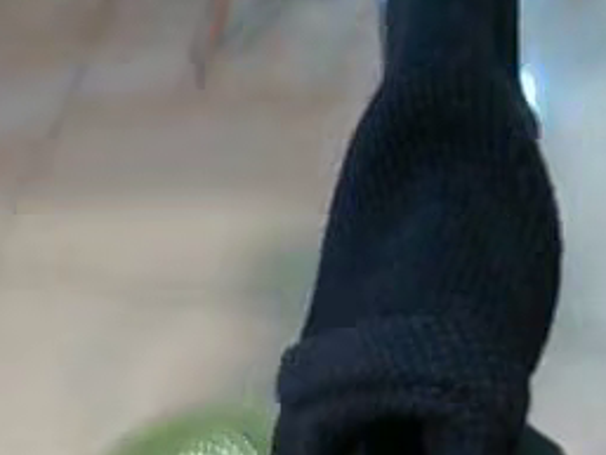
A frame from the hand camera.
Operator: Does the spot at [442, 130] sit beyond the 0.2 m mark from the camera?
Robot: nope
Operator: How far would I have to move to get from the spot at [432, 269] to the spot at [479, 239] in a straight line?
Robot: 0.006 m
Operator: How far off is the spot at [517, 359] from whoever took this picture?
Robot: 0.086 m
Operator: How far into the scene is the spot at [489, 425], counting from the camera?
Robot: 0.079 m
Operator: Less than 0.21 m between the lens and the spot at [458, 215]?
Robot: yep
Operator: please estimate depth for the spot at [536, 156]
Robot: 0.105 m
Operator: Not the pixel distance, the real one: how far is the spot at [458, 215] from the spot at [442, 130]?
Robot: 0.011 m
